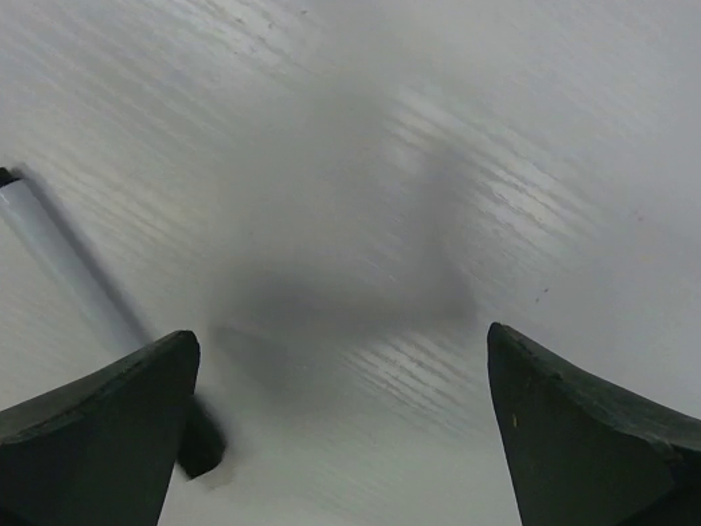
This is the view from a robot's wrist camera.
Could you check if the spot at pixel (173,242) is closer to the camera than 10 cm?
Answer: nope
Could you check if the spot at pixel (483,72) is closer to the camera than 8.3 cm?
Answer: nope
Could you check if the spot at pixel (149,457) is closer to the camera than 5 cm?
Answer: nope
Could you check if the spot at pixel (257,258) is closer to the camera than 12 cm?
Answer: nope
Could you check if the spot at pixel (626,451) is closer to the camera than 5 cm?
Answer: nope
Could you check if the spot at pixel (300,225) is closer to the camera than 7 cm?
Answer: nope
